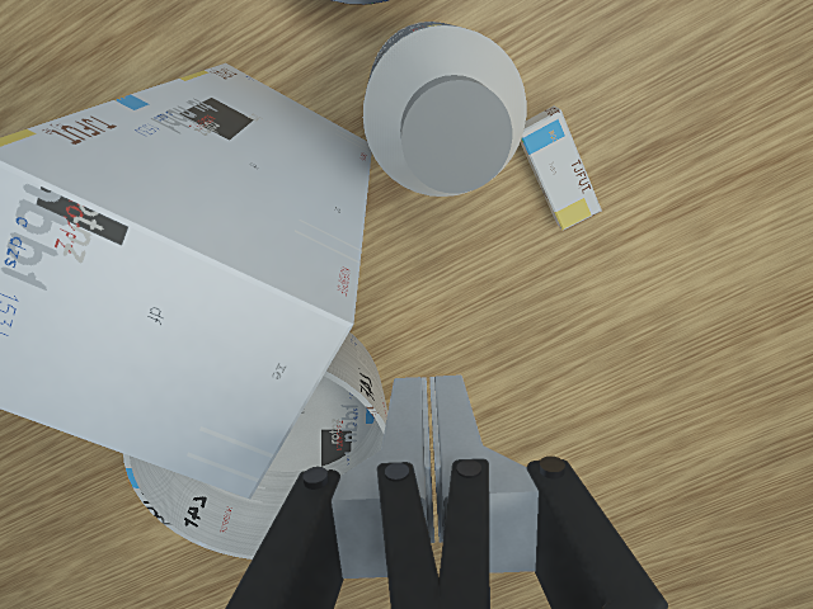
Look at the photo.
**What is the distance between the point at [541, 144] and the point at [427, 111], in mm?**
125 mm

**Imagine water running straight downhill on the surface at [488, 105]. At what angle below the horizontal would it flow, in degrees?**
0 degrees

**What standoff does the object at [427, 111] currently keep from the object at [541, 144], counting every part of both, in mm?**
17 mm

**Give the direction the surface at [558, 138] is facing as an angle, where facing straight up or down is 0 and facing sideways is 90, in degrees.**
0 degrees

